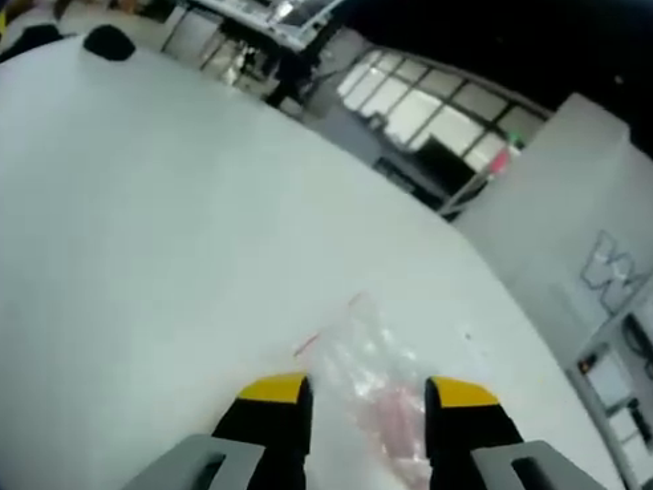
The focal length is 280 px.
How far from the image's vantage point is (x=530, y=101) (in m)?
2.580

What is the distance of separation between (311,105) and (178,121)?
16.370 ft

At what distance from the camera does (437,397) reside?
0.281 ft

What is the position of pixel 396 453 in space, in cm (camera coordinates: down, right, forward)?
(11.1, 3.3, 11.6)

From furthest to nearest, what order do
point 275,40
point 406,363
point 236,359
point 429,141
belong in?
point 429,141 → point 275,40 → point 406,363 → point 236,359

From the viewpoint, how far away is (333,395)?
0.129 metres

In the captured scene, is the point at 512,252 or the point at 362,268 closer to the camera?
the point at 362,268

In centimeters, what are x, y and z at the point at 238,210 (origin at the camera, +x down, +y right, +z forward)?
(-2.5, -6.5, 19.8)

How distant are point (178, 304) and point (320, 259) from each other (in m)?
0.124

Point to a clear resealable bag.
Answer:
[364, 349]

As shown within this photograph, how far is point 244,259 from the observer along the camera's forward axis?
0.545 ft

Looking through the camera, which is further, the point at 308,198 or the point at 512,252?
the point at 512,252

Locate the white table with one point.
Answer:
(118,210)

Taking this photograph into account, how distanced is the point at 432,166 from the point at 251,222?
3.444 metres

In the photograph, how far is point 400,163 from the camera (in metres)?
2.082

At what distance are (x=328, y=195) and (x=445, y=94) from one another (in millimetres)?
4530

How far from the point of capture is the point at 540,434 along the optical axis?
20.7 centimetres

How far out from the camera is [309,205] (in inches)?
11.24

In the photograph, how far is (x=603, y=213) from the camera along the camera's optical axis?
1484 mm
